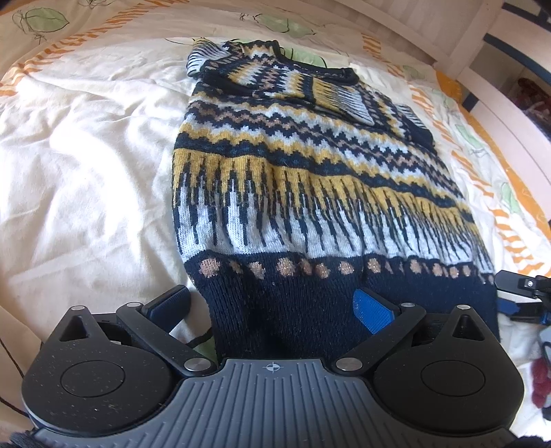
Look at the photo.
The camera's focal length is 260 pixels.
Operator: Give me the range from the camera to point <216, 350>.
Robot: 11 centimeters.
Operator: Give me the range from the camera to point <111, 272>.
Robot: 12 centimeters.
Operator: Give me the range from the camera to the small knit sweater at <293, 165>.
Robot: 21 centimeters.
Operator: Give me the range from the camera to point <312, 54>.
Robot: 44 centimeters.
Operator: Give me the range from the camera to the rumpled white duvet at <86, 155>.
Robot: 15 centimeters.
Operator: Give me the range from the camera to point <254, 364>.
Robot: 6 centimeters.
